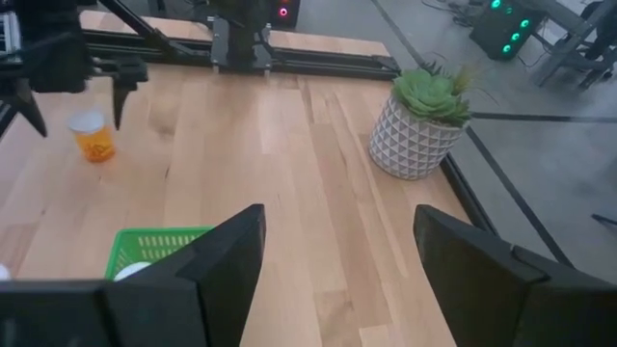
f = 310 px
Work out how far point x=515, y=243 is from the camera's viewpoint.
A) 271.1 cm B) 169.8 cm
B

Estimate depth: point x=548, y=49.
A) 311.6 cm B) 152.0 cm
A

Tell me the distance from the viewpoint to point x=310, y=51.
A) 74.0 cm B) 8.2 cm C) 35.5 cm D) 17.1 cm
A

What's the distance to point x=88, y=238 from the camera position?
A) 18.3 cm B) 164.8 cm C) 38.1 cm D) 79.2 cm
C

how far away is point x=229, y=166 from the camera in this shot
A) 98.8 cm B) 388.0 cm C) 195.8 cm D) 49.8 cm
D

